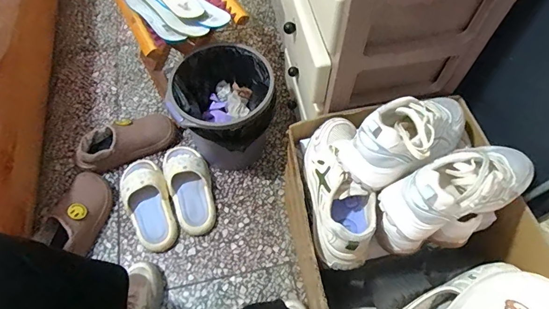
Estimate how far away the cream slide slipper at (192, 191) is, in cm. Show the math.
Opposite edges: (177, 146), (204, 234)
Real span parallel to the image plane: about 22.9 cm
Apparent span = sqrt((204 - 177)^2 + (234 - 146)^2) = 92 px
Focal length: about 360 px
Depth = focal length * real span / apparent span = 360 * 22.9 / 92 = 89.6 cm
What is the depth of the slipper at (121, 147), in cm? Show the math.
Opposite edges: (75, 161), (175, 124)
Real span parallel to the image plane: about 28.1 cm
Apparent span = sqrt((175 - 75)^2 + (161 - 124)^2) = 107 px
Depth = focal length * real span / apparent span = 360 * 28.1 / 107 = 94.5 cm
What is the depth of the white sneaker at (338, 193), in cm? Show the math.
Opposite edges: (329, 119), (352, 269)
Real span parallel to the image plane: about 25.1 cm
Apparent span = sqrt((352 - 329)^2 + (269 - 119)^2) = 152 px
Depth = focal length * real span / apparent span = 360 * 25.1 / 152 = 59.4 cm
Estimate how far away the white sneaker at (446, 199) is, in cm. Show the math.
Opposite edges: (377, 241), (530, 160)
Real span parallel to the image plane: about 24.1 cm
Apparent span = sqrt((530 - 377)^2 + (241 - 160)^2) = 173 px
Depth = focal length * real span / apparent span = 360 * 24.1 / 173 = 50.2 cm
